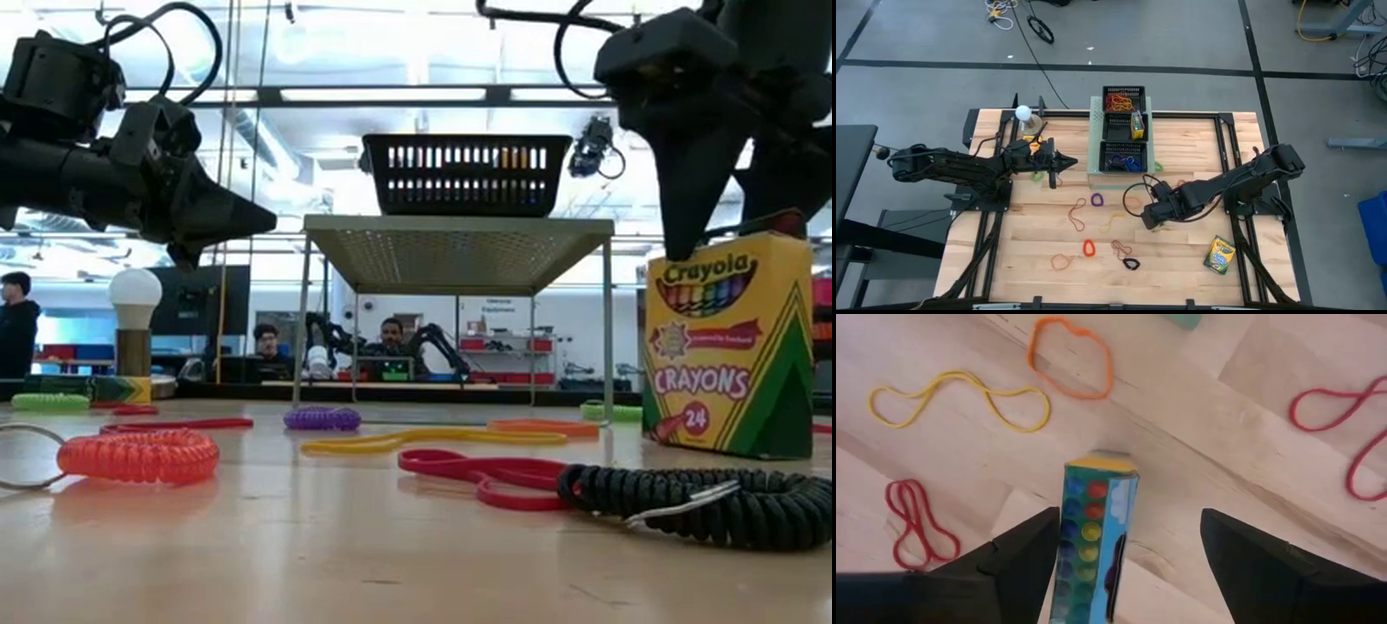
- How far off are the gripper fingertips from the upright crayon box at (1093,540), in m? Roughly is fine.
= 0.02
